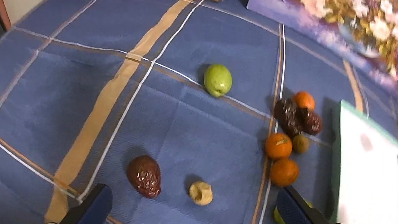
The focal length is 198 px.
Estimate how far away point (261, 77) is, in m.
0.318
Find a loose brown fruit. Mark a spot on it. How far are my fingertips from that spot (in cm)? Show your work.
Where the fingertips would meet: pixel (192, 178), depth ≈ 13.1 cm
Loose brown fruit: pixel (144, 176), depth ≈ 17.4 cm
Forward = object depth - fingertip depth = 17.4 - 13.1 = 4.3 cm
Right of the fingertips ≈ -4.4 cm
Down from the fingertips ≈ 1.1 cm
Distance = √(forward² + right² + down²) = √(4.3² + (-4.4)² + 1.1²) = 6.2 cm
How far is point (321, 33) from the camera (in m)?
0.376
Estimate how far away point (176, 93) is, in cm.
25.9
